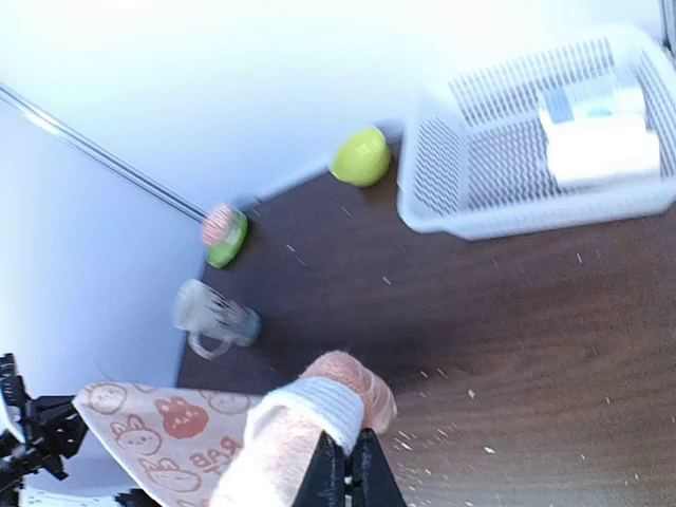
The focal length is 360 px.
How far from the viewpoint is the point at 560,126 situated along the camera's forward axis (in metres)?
0.318

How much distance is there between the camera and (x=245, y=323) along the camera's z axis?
586 millimetres

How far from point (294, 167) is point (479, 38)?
454mm

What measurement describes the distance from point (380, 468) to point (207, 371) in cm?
66.5

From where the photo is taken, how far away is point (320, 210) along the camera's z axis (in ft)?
2.033

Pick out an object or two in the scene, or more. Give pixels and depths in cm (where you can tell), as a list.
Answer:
- cream towel (603, 156)
- packet (590, 105): 31.8 cm

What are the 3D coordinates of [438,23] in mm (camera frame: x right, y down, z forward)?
(142, -338, 445)

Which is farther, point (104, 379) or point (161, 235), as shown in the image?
point (161, 235)

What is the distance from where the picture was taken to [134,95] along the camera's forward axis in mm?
610

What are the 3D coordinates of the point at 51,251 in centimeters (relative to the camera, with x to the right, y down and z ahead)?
(-67.5, 0.1, 63.7)

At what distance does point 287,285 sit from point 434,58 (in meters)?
0.447

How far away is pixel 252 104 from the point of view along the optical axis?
0.631 metres

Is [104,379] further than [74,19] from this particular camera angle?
Yes

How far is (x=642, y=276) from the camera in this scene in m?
0.272

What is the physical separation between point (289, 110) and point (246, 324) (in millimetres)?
400

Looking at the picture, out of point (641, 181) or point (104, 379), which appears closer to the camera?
point (641, 181)

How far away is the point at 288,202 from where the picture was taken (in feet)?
2.281

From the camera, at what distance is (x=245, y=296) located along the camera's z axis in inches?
25.85
